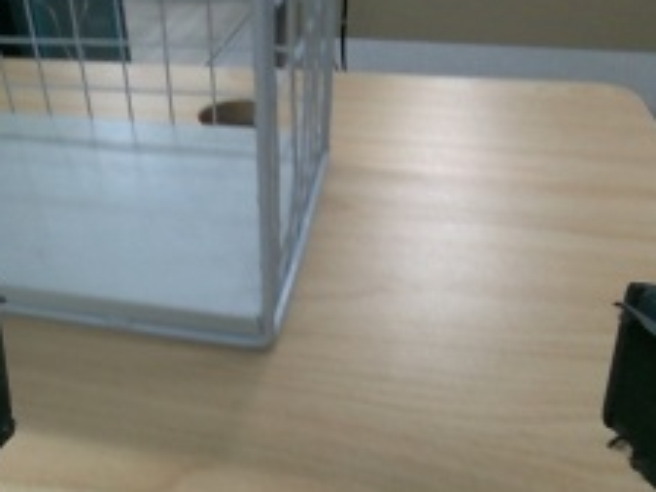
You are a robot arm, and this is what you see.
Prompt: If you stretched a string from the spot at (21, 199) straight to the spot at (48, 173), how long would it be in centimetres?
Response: About 2.6 cm apart.

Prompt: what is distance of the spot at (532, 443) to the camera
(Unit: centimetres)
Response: I'd estimate 20.4 cm.

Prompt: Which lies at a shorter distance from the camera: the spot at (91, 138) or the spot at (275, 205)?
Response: That's the spot at (275, 205).

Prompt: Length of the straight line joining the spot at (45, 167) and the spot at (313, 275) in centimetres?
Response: They're about 15.0 cm apart.

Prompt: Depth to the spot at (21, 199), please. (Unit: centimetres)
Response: Estimated at 28.2 cm.

